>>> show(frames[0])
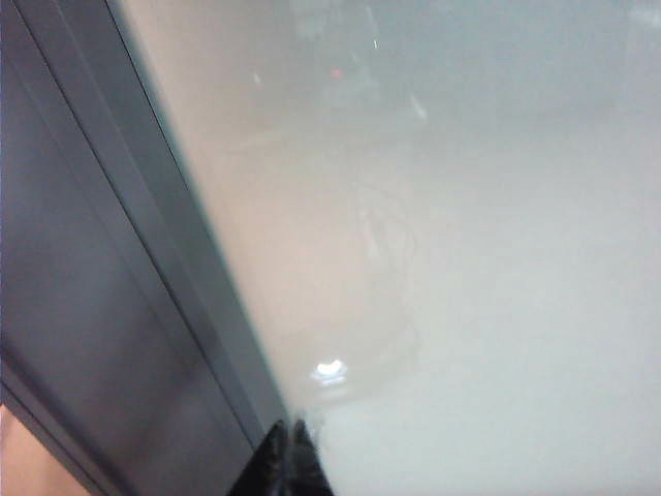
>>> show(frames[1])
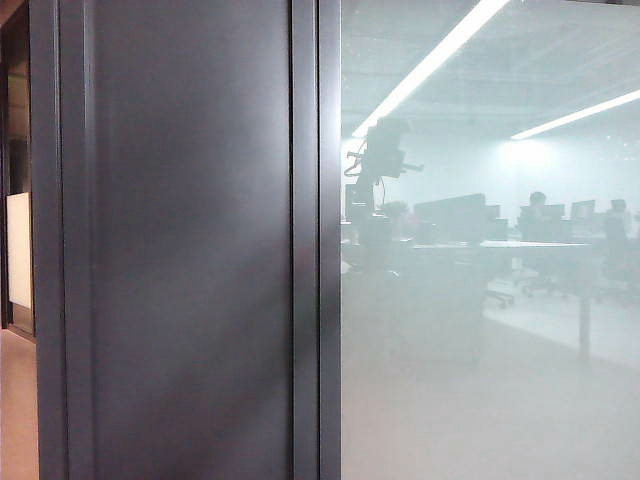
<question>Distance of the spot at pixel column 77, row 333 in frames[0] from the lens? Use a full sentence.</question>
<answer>Along the camera's viewing axis, the spot at pixel column 77, row 333 in frames[0] is 497 mm out.</answer>
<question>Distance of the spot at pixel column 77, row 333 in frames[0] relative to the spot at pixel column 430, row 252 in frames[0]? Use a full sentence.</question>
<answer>The estimated distance from the spot at pixel column 77, row 333 in frames[0] to the spot at pixel column 430, row 252 in frames[0] is 375 mm.</answer>
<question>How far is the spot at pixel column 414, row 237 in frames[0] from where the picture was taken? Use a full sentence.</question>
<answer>Along the camera's viewing axis, the spot at pixel column 414, row 237 in frames[0] is 399 mm out.</answer>
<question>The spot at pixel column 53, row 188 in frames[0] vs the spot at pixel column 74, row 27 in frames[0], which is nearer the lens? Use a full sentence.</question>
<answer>Of the spot at pixel column 74, row 27 in frames[0] and the spot at pixel column 53, row 188 in frames[0], the one nearer the lens is the spot at pixel column 74, row 27 in frames[0].</answer>
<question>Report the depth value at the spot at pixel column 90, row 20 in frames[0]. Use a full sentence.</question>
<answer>In camera coordinates, the spot at pixel column 90, row 20 in frames[0] has a depth of 337 mm.</answer>
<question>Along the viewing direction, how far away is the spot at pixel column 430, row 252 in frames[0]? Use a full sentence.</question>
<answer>The distance from the camera to the spot at pixel column 430, row 252 in frames[0] comes out to 403 mm.</answer>
